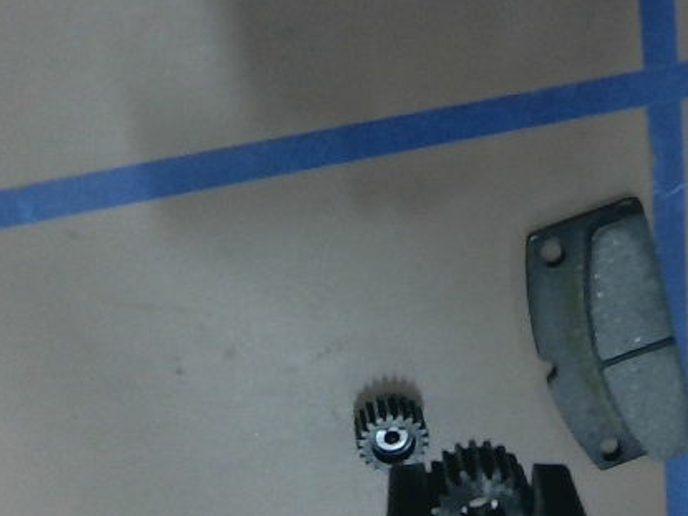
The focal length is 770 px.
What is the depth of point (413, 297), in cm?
22.1
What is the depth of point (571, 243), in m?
0.219
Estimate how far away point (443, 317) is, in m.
0.225
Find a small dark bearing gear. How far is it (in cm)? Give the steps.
Position in the image: (483, 515)
Edge pixels: (438, 501), (528, 501)
Apparent size = 528 - 438 = 90 px
True size ≈ 1.7 cm
Distance from the camera = focal length * true size / apparent size = 770 * 1.7 / 90 = 14.5 cm
